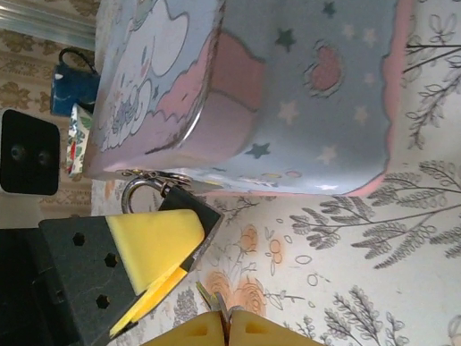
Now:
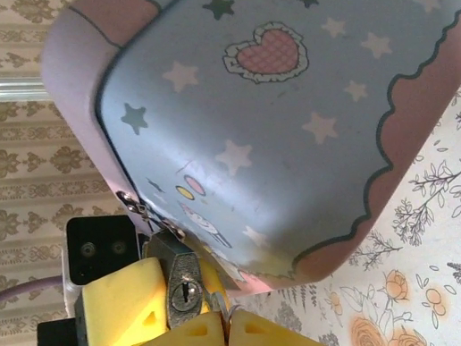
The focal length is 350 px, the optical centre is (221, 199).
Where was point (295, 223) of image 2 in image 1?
moved
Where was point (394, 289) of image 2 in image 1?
[246, 242]
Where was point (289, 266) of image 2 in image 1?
moved
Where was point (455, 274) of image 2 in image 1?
[293, 225]
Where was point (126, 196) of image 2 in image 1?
moved
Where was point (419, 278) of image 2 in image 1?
[267, 230]
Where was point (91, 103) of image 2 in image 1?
moved
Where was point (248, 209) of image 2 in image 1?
moved
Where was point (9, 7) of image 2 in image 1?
out of view
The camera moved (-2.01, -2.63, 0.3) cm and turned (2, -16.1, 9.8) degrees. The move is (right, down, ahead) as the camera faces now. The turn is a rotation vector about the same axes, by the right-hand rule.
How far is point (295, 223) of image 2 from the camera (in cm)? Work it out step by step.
Same point in image 1: it moved, so can't triangulate
Depth by eye ≈ 6.8 cm
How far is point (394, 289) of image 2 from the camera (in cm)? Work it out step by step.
Same point in image 1: (246, 242)
Lens distortion: small
With the camera's turn undone = (246, 242) rotated by (-2, 16.1, -9.8) degrees = (358, 244)
Shift in y = 244 - 289 = -45 px
Pixels from centre = 244 - 199 = 45 px
Depth = (focal length * move down - pixels from centre * move ahead) / shift = (350 * (-2.63) - 45 * 0.3) / (-45) = (-920.5 - 13.5) / (-45) = -934 / (-45) = 20.8 cm
